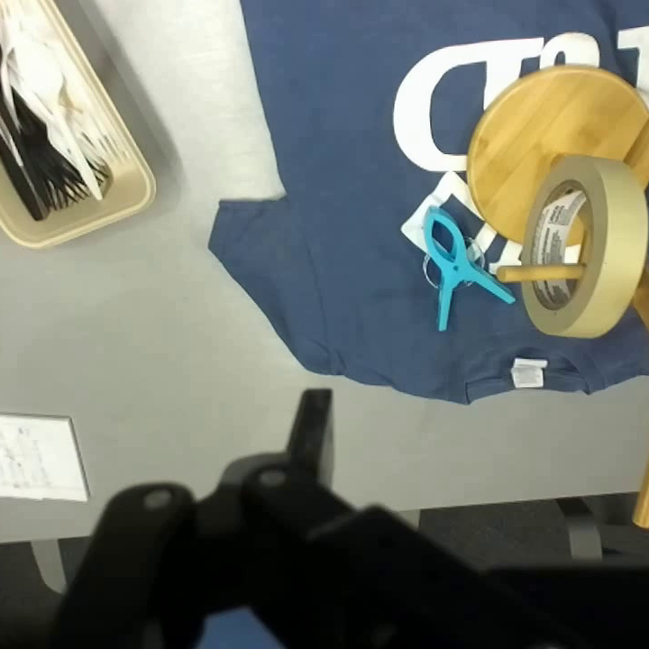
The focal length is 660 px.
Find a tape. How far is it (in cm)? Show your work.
Pixel: (591, 187)
Edge pixels: (572, 336), (597, 158)
Span in the image = sqrt((597 - 572)^2 + (336 - 158)^2) = 180 px
Real span ≈ 10.8 cm
Distance = focal length * real span / span in the image = 660 * 10.8 / 180 = 39.6 cm
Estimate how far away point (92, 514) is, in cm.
84.4
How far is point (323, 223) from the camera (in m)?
0.626
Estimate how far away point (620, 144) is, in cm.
56.4
